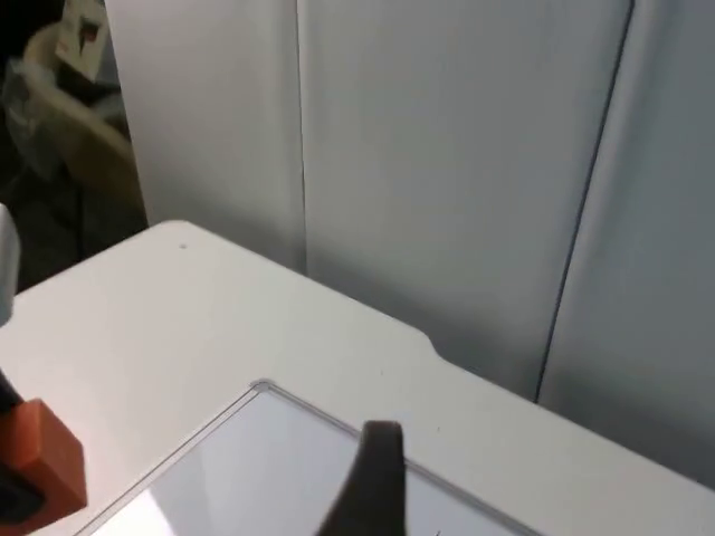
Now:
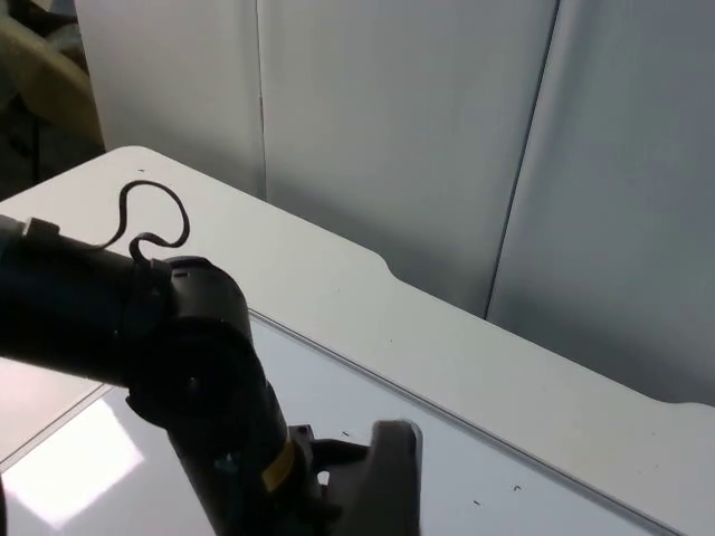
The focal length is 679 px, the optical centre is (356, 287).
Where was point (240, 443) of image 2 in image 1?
moved
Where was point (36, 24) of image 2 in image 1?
[82, 94]
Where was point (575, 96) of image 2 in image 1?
[631, 177]
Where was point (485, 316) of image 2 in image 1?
[537, 398]
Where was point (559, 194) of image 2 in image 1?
[615, 275]
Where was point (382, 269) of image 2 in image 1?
[427, 349]
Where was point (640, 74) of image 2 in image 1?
[701, 156]
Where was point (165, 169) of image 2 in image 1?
[207, 244]
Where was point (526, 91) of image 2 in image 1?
[578, 171]
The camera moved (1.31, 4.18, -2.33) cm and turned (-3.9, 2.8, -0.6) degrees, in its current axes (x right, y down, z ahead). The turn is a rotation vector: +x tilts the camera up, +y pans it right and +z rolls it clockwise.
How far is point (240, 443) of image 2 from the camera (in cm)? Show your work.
Same point in image 1: it moved, so can't triangulate
Depth: about 29.9 cm
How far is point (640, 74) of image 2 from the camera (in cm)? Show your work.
Same point in image 1: (701, 156)
Lens distortion: small
Corrected for the turn = (701, 156) rotated by (3.9, -2.8, 0.6) degrees = (667, 114)
Shift in y = 114 - 74 = 40 px
Pixels from centre = 114 - 287 = -173 px
Depth = (focal length * move down - pixels from centre * move ahead) / shift = (679 * 4.18 - (-173) * (-2.33)) / 40 = (2838.22 - 403.09) / 40 = 2435.13 / 40 = 60.9 cm
